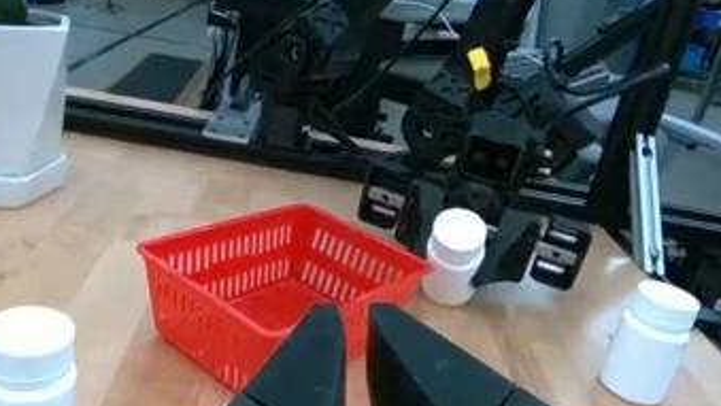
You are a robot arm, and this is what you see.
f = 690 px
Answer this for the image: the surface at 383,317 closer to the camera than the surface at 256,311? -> Yep
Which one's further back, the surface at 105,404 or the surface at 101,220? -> The surface at 101,220
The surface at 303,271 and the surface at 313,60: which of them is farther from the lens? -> The surface at 313,60
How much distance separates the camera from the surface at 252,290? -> Around 47.0 centimetres
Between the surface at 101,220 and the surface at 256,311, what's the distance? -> Around 16.7 centimetres
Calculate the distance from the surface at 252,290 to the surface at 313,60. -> Around 30.4 centimetres
